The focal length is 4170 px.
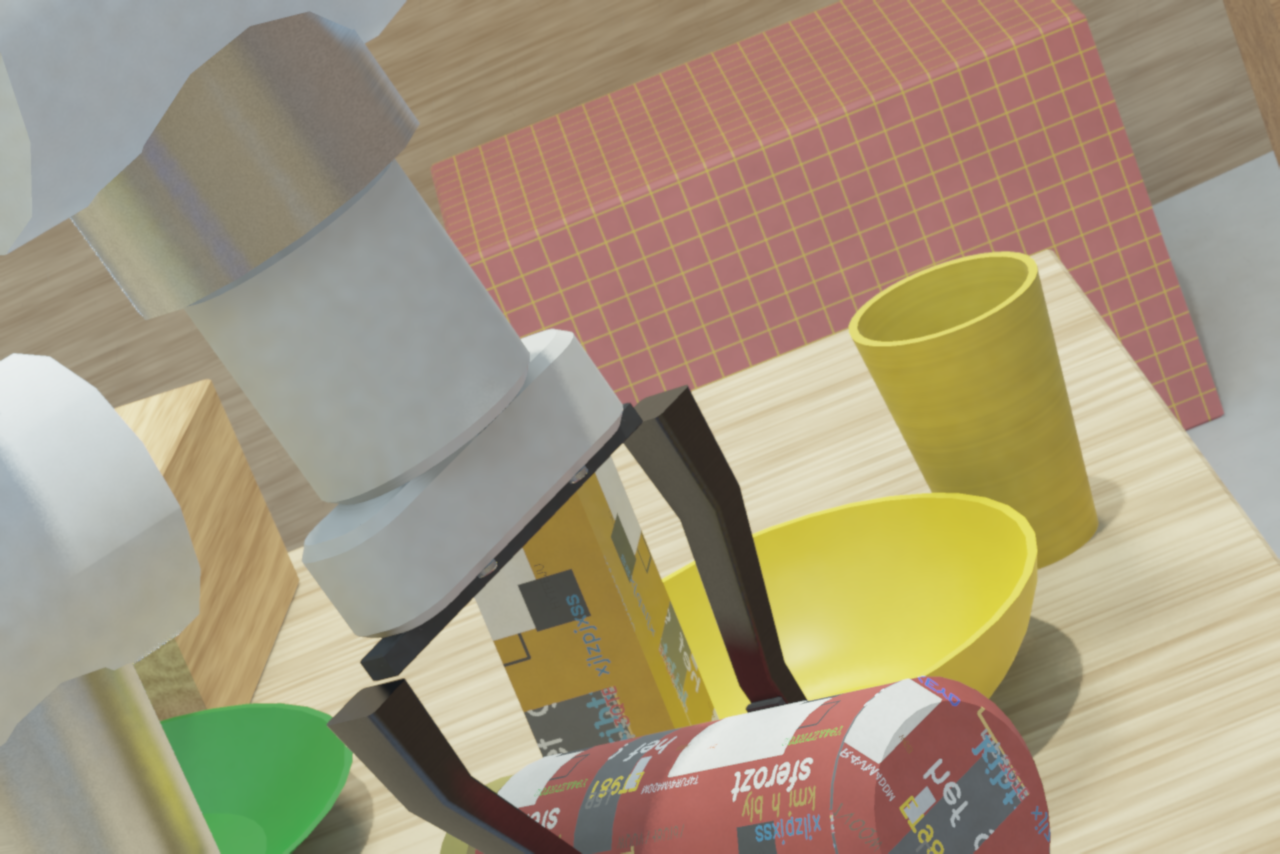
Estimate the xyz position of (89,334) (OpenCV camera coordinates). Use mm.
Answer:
(-547, -92, 4138)

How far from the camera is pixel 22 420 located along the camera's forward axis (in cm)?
115.3

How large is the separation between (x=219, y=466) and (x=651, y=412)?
0.685m

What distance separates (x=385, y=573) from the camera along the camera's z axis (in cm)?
86.3

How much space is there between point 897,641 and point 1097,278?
2.417m

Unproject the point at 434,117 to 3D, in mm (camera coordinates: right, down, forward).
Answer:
(-205, -309, 4165)

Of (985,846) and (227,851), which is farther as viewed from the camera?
(227,851)

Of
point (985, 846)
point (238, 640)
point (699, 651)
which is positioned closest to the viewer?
point (985, 846)

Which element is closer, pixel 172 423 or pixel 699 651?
pixel 699 651

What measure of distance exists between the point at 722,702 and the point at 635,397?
2373mm

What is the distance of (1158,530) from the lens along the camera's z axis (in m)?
1.393

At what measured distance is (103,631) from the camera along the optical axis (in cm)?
115.3

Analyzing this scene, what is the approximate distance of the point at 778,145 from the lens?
3679mm

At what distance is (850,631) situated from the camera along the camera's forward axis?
4.519ft

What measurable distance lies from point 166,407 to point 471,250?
6.905ft

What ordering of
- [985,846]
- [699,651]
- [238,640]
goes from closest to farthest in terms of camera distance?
[985,846] < [699,651] < [238,640]

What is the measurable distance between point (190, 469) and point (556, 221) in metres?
2.133

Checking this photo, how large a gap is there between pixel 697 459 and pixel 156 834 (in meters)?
0.311

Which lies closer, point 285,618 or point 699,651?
point 699,651

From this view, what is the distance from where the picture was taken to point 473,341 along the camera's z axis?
0.869 m

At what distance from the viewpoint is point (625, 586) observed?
115.4 centimetres

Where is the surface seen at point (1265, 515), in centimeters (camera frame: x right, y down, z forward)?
(53.9, 7.6, 358.9)

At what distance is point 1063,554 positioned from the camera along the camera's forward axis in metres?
1.400
